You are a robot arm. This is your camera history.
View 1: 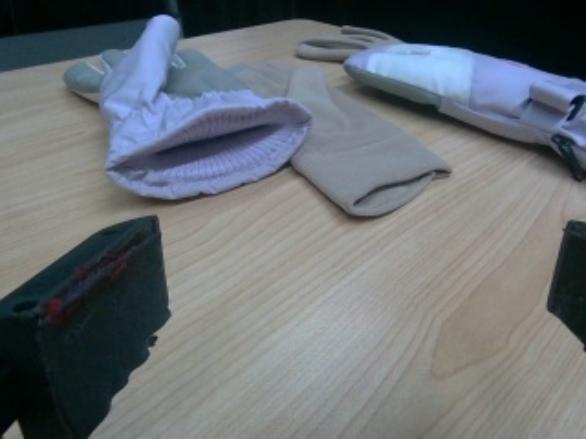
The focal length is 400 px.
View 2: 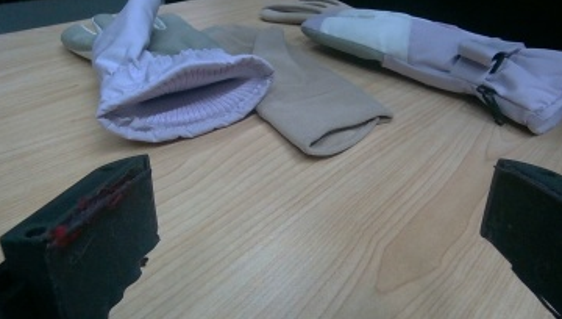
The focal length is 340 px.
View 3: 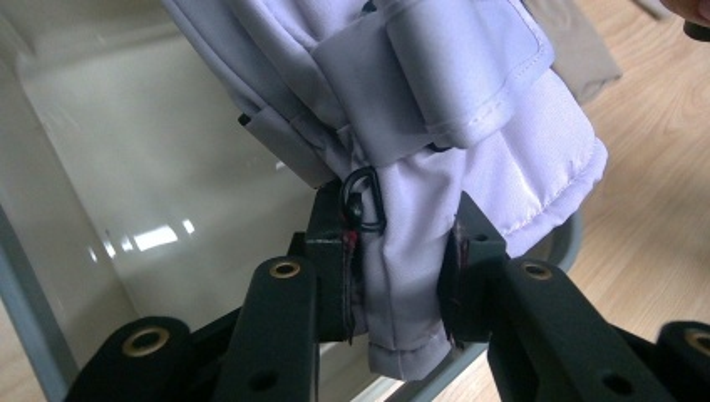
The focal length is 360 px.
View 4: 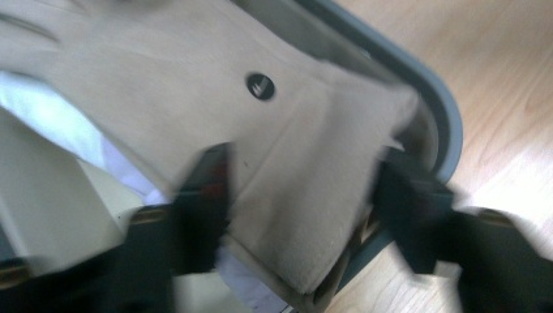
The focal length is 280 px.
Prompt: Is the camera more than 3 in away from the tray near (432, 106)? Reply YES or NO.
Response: YES.

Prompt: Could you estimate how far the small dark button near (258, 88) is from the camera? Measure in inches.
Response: 5.0 in.

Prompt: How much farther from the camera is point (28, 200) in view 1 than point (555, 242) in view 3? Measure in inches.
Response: 2.7 in.

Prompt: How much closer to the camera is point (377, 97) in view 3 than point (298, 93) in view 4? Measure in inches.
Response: 1.9 in.

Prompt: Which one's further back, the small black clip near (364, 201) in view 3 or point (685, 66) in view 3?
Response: Point (685, 66) in view 3.

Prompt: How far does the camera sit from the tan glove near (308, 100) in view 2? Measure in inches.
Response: 10.2 in.

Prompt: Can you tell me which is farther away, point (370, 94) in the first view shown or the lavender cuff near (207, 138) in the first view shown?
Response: Point (370, 94) in the first view shown.

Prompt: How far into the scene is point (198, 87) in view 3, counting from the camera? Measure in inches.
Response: 8.9 in.

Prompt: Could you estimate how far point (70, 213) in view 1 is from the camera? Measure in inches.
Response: 8.6 in.

